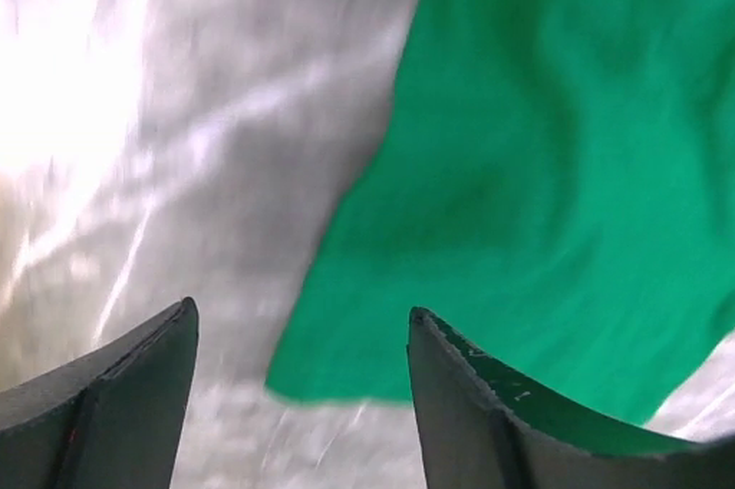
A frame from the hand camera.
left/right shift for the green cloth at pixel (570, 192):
Right: 9cm
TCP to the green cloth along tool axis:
5cm
